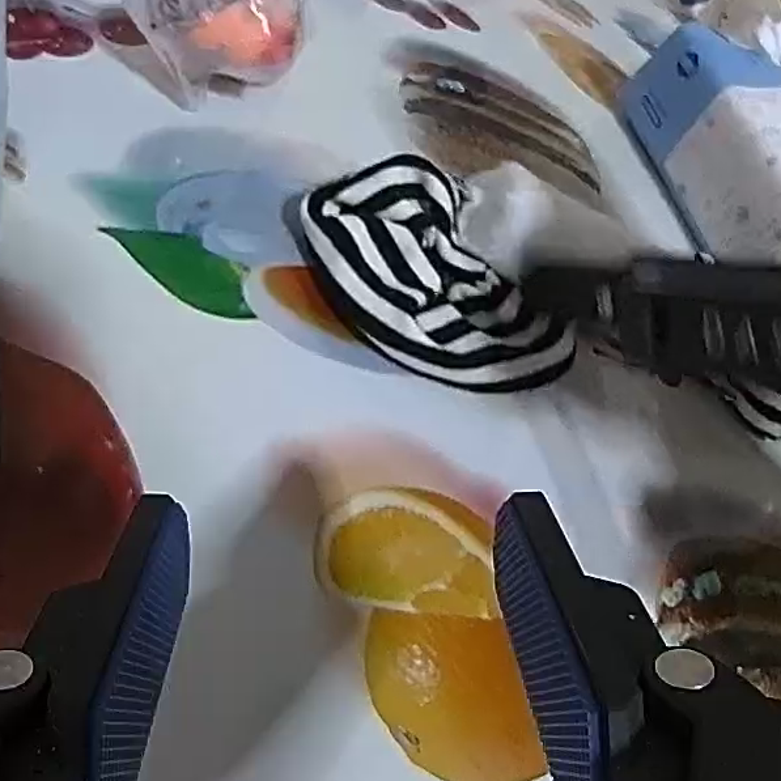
* **camera depth of the floppy black-and-white striped sock at (429,305):** 21.6 centimetres
* **the floppy black-and-white striped sock at (429,305) max extent:** 7.6 centimetres
